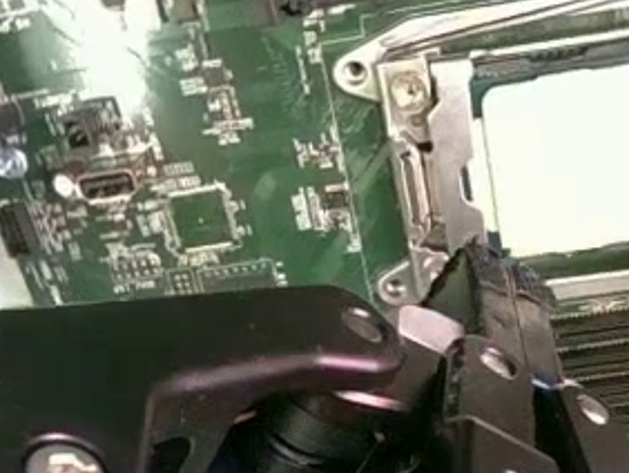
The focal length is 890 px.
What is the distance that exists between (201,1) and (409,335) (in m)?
0.12

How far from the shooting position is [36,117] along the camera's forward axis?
227 mm

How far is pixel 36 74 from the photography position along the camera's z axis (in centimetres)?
22.3

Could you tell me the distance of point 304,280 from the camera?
0.769ft

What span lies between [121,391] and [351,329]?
35 mm

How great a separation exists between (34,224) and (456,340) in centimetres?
14.7

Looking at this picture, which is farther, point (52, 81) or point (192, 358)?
point (52, 81)

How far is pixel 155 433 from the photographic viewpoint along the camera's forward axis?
0.08 meters

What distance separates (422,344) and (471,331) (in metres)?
0.01

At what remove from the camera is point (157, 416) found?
0.272ft

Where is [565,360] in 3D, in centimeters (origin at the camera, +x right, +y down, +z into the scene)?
(6.8, 3.3, 23.1)

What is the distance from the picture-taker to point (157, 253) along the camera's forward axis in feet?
0.78

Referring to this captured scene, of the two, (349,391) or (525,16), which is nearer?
(349,391)

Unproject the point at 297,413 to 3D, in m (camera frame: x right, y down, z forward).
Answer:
(-0.002, 0.021, 0.104)

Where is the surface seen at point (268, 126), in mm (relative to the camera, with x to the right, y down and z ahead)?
(-10, -26, 221)

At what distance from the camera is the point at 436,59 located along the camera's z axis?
0.20 metres

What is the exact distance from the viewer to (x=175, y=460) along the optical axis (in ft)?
0.30

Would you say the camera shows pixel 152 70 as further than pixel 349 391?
Yes

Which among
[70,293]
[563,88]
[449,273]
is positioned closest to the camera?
[449,273]

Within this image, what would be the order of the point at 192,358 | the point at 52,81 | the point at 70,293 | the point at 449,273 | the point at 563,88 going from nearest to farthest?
the point at 192,358 < the point at 449,273 < the point at 563,88 < the point at 52,81 < the point at 70,293

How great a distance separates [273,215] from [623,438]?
12.9 centimetres

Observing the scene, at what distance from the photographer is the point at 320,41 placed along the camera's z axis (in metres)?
0.21
